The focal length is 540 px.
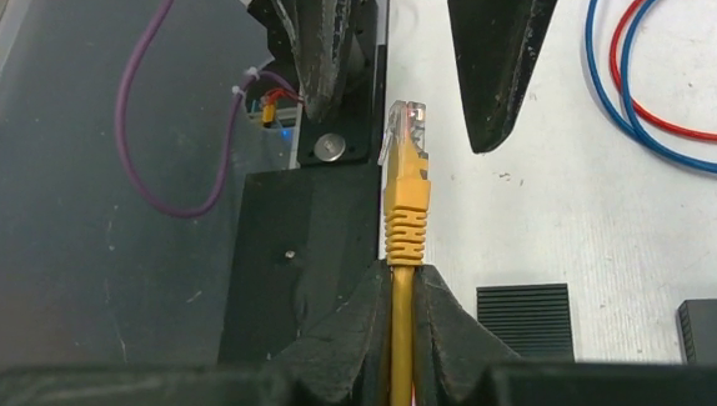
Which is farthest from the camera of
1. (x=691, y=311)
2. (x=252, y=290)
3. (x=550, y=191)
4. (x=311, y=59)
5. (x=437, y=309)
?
(x=252, y=290)

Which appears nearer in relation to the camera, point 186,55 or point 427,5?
point 427,5

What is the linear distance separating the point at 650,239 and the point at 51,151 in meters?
0.625

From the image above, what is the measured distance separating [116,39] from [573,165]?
569 millimetres

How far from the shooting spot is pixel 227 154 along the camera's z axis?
1.842 ft

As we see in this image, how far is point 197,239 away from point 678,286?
16.28 inches

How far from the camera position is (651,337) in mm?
363

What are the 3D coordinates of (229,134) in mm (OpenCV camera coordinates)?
(-130, -70, 571)

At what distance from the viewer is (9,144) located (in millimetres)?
673

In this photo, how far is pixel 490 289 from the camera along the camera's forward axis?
16.06 inches

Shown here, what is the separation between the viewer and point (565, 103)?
1.523 ft

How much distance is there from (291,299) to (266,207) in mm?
96

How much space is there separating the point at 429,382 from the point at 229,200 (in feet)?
1.552

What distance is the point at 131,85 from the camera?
0.653 meters

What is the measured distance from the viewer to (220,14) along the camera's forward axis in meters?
0.662

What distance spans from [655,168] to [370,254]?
0.243 metres

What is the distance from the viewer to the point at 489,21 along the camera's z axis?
0.495ft

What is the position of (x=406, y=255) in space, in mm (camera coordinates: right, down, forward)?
(12, 13, 131)

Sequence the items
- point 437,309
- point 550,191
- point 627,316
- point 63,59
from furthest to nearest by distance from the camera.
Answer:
point 63,59, point 550,191, point 627,316, point 437,309

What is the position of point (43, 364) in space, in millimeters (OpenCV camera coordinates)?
(-287, 148, 521)

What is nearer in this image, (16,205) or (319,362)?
(319,362)

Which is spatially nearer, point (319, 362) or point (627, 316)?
point (319, 362)

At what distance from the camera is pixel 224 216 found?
1.737 ft
